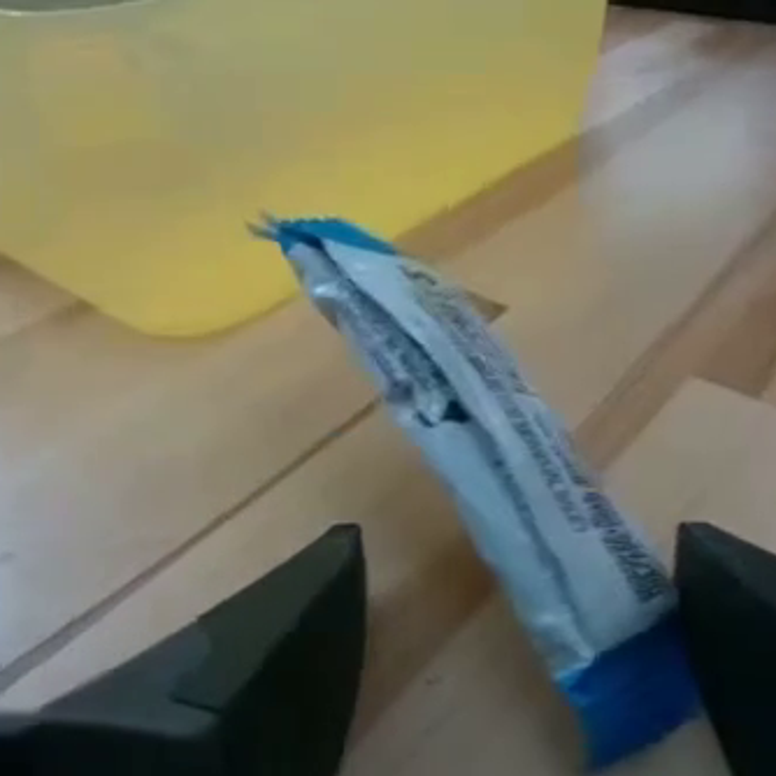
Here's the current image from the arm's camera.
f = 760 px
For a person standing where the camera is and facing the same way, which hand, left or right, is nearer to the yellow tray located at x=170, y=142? left
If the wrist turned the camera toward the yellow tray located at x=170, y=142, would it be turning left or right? left
